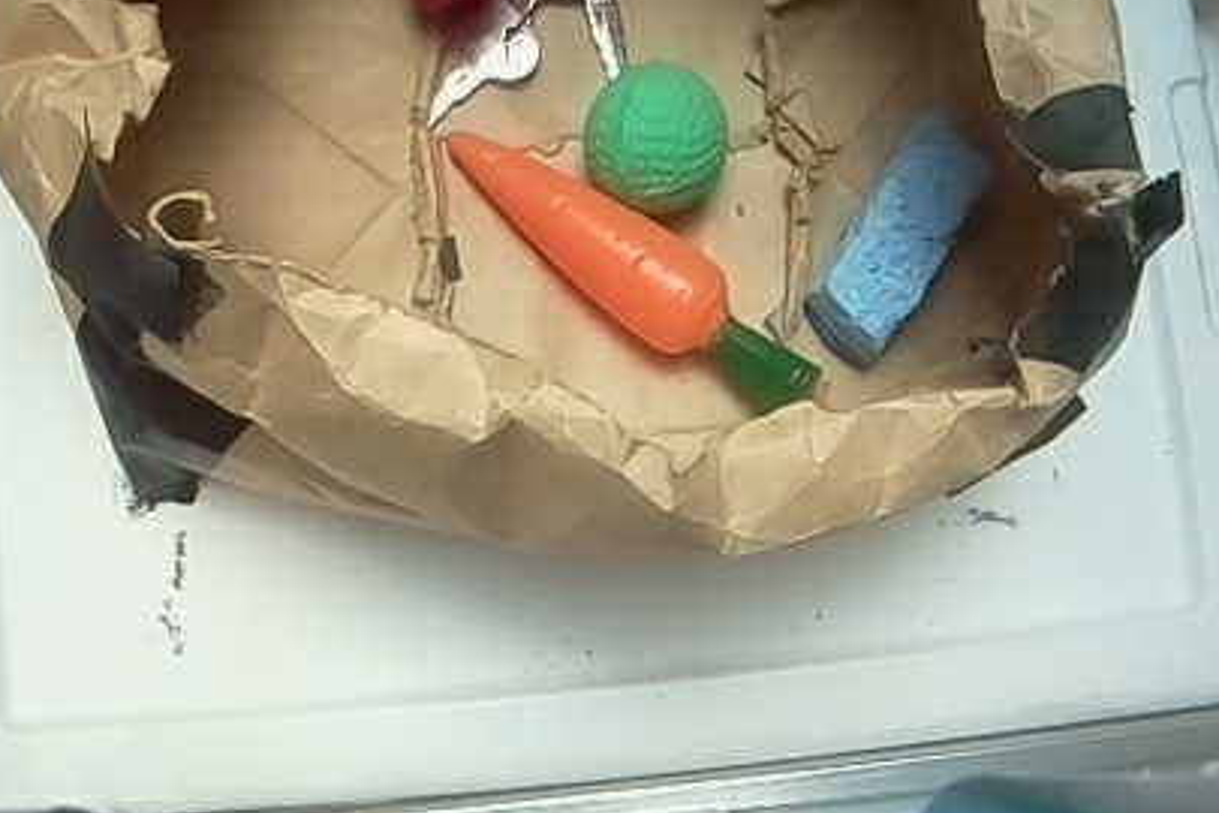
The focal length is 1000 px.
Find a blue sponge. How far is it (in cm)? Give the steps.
Location: (892, 251)
Opposite edges: (835, 350), (959, 137)
Size in the image = √((959 − 835)² + (350 − 137)²) = 246 px
Physical size ≈ 7.2 cm
Depth = focal length × physical size / size in the image = 1000 × 7.2 / 246 = 29.3 cm
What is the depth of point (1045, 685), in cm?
28.8
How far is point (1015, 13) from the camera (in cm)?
20.3
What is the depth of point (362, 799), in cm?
28.4
